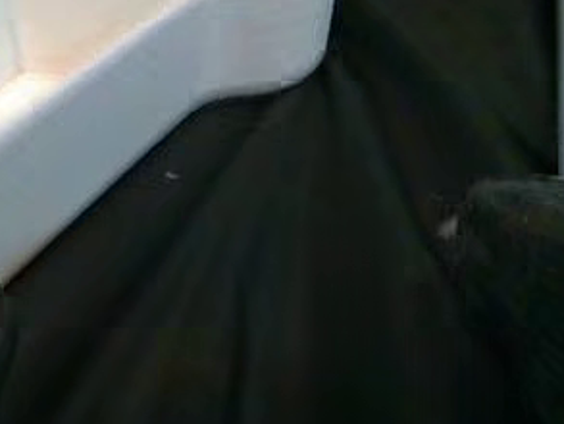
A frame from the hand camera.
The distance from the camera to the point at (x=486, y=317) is 0.101 m.
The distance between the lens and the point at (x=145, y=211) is 0.175 m.
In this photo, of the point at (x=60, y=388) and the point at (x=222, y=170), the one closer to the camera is the point at (x=60, y=388).
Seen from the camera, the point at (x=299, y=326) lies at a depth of 0.156 m.
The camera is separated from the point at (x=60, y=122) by 0.144 m.
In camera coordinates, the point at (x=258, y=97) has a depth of 0.221 m.
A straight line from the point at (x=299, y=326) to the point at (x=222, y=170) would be 0.052 m long.
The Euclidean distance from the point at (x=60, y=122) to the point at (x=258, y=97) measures 0.086 m.
